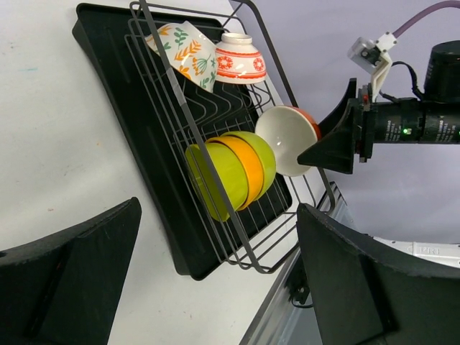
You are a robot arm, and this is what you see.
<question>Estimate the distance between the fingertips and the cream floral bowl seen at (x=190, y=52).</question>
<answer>about 273 millimeters</answer>
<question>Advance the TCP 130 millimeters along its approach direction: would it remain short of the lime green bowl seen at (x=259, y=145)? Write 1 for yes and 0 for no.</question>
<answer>1</answer>
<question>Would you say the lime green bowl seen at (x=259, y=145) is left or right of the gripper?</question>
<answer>right</answer>
